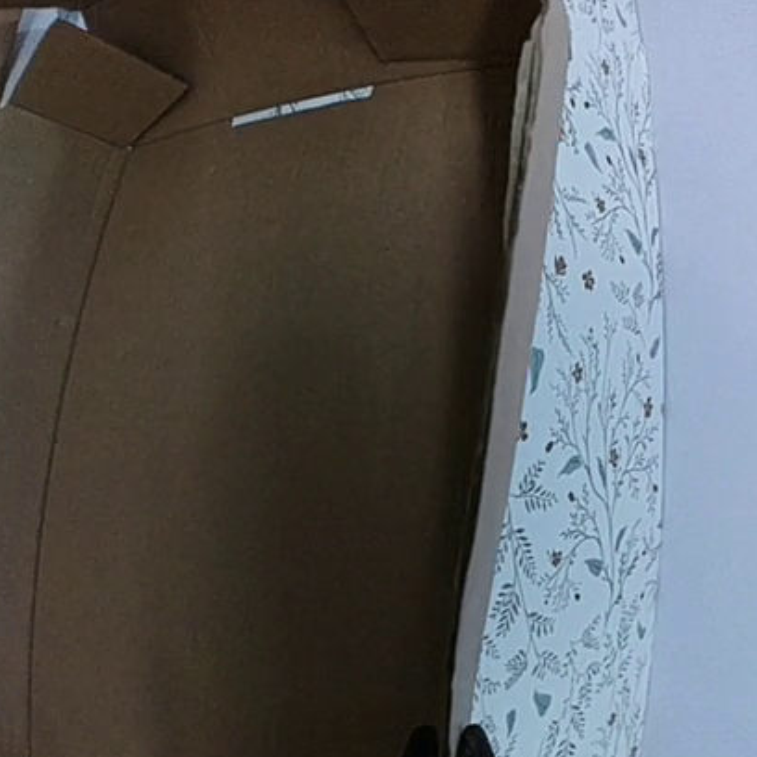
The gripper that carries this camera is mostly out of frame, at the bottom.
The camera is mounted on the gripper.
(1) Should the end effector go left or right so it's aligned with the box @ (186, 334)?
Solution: For the box, it's left.
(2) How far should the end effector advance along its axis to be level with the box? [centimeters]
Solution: Approx. 11.0 cm.
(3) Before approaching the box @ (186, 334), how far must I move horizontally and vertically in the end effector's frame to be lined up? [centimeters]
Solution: Shift 7.6 cm left and 3.7 cm up.
